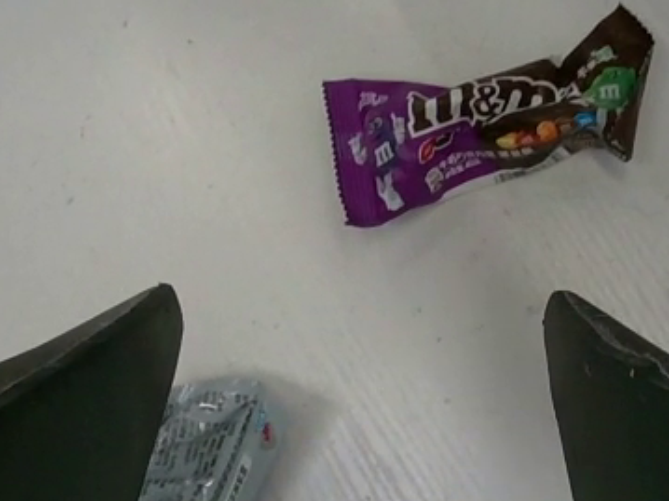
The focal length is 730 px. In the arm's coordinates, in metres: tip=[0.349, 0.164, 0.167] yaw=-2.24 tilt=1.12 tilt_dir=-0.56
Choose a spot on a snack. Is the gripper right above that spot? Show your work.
Snack: pixel (414, 142)
Going straight down, the gripper lands at: (453, 349)
Gap right in the picture: about -0.010 m
Gap up in the picture: about 0.075 m
Picture right, in the arm's axes = (cos(yaw), sin(yaw)) = (cos(-2.24), sin(-2.24)) = (-0.620, -0.784)
Picture up, in the arm's axes = (-sin(yaw), cos(yaw)) = (0.784, -0.620)
Move = gap right * picture right + gap up * picture up = -0.010 * (-0.620, -0.784) + 0.075 * (0.784, -0.620) = (0.065, -0.039) m
Target = tip + move = (0.349, 0.164) + (0.065, -0.039) = (0.414, 0.125) m
Length of the move = sqrt(0.065^2 + (-0.039)^2) = 0.076 m
Lined up (within 0.02 m)? 0.076 >= 0.02, so no
